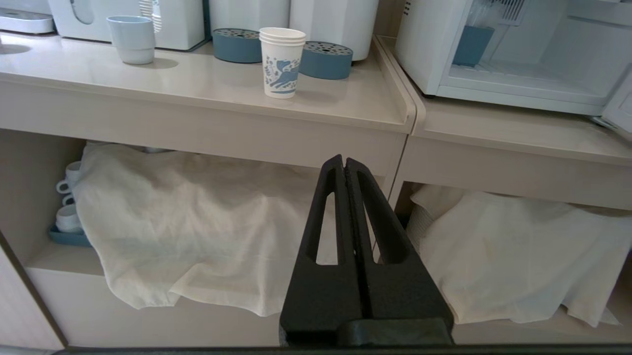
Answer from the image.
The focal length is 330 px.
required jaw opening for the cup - 60 mm.
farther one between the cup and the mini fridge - The mini fridge.
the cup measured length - 114 mm.
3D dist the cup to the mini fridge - 280 mm.
